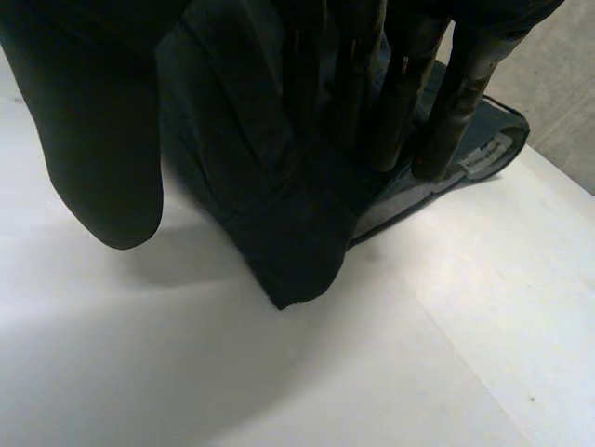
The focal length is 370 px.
What is the distance between the spot at [572, 135] and the spot at [555, 154], measured point to point in centimeters?
Answer:
3.4 centimetres
What distance separates the spot at [523, 154] from the camera in centimeters?
Answer:
53.8 centimetres
How far does the camera sit from the spot at [572, 135] in centimeters?
Answer:
55.8 centimetres
